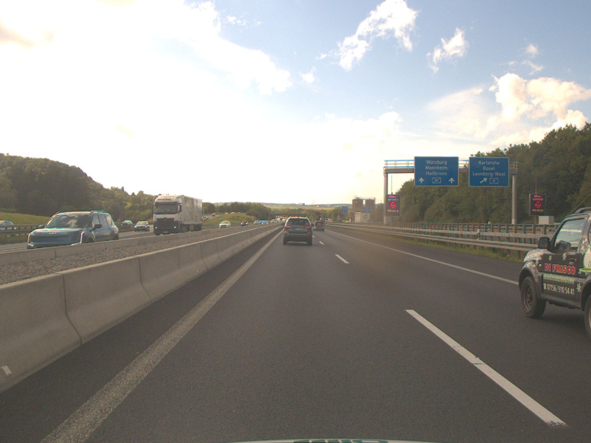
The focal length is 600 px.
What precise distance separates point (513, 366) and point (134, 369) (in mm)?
3966

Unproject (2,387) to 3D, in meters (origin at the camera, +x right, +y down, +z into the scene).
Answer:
(-2.53, 1.36, 5.21)

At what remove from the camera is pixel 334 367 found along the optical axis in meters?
6.32

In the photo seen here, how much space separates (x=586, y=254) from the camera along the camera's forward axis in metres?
7.97

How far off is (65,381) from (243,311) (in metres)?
4.55

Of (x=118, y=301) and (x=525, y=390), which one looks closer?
(x=525, y=390)

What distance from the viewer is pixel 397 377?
5984 millimetres

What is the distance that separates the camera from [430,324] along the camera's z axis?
29.6ft

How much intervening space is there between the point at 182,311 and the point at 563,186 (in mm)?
69283

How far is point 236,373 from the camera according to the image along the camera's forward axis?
5961 millimetres

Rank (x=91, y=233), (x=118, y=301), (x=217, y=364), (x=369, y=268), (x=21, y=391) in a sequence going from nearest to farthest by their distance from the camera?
(x=21, y=391) < (x=217, y=364) < (x=118, y=301) < (x=369, y=268) < (x=91, y=233)

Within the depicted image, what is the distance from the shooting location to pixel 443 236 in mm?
39911

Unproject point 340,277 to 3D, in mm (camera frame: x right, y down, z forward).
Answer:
(1236, 1468, 16447)

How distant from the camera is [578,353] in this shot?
7034 mm

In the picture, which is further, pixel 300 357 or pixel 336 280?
pixel 336 280

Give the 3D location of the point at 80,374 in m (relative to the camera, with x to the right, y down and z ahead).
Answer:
(-2.11, 1.43, 5.89)

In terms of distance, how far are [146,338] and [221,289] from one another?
5489 mm

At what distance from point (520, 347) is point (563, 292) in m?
1.79

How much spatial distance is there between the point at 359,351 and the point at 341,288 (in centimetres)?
654

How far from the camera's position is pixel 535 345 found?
7.49m

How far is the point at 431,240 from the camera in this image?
4339 cm

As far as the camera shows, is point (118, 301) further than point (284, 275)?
No

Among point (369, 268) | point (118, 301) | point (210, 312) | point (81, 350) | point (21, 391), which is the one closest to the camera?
point (21, 391)
